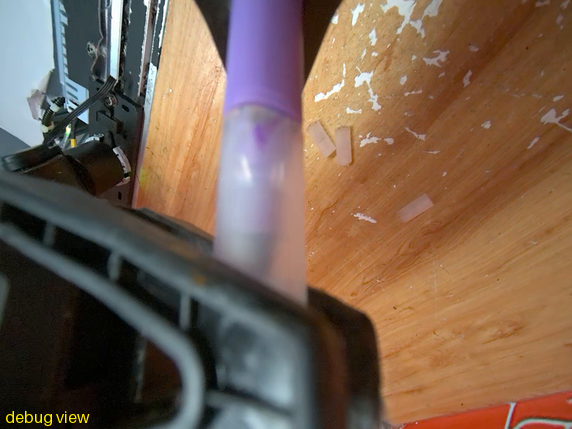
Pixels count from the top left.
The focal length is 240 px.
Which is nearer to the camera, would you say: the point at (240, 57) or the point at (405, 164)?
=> The closer one is the point at (240, 57).
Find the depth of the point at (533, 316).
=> Somewhere near 32.4 centimeters.
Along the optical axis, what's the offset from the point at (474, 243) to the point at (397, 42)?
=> My estimate is -7.7 centimeters.
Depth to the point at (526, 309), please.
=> I'd say 32.1 centimeters.
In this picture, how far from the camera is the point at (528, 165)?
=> Roughly 24.0 centimeters.
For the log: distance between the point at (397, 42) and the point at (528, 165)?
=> 16.5 centimeters or so.
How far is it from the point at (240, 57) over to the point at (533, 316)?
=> Approximately 45.6 centimeters.
